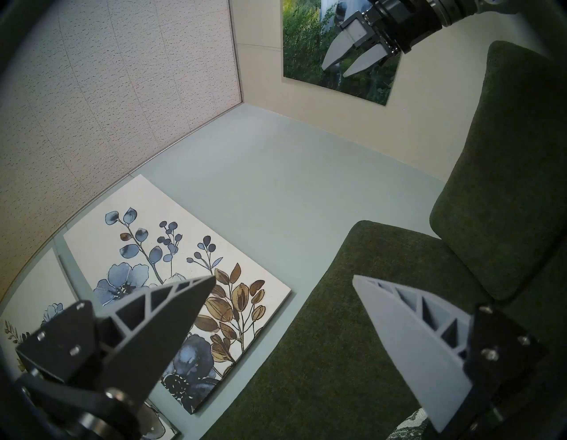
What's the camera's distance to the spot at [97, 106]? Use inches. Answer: roughly 41.3 in
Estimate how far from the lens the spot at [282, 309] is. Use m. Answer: roughly 0.899 m
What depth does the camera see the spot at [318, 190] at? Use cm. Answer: roughly 130.6 cm
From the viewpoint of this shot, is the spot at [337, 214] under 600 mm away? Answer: nope
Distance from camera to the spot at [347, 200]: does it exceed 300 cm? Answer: nope
